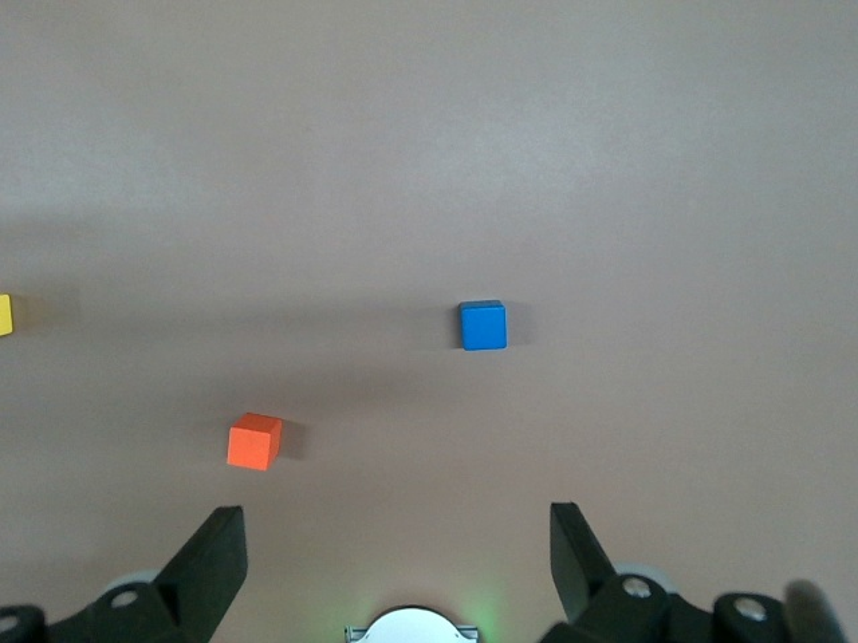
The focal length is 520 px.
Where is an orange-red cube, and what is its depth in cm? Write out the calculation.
Location: (255, 436)
Edge pixels: (249, 468), (258, 415)
Span in pixels = √((258 - 249)² + (468 - 415)²) = 54 px
Physical span ≈ 6.5 cm
Distance = focal length · physical span / span in pixels = 520 · 6.5 / 54 = 62.6 cm
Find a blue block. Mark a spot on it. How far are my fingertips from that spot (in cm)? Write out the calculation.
Where the fingertips would meet: at (398, 512), depth ≈ 16.4 cm
Blue block: at (484, 318), depth ≈ 58.8 cm
Ahead = object depth - fingertip depth = 58.8 - 16.4 = 42.4 cm
Right of the fingertips ≈ 7.0 cm
Down from the fingertips ≈ -6.6 cm
Distance = √(ahead² + right² + down²) = √(42.4² + 7.0² + (-6.6)²) = 43.5 cm
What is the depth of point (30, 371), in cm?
66.6
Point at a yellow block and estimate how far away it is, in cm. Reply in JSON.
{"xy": [7, 327], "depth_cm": 64.5}
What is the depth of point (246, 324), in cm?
64.7
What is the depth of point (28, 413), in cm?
67.7
